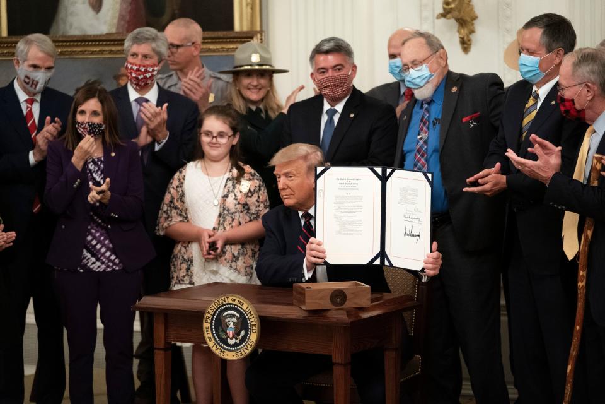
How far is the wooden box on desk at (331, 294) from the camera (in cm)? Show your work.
Endpoints: (292, 297), (371, 294)
True size ≈ 32.7 cm
Size in the image = √((371 - 292)² + (297 - 294)²) = 79 px
Focal length ≈ 840 px
Depth = focal length · true size / size in the image = 840 · 32.7 / 79 = 347.7 cm
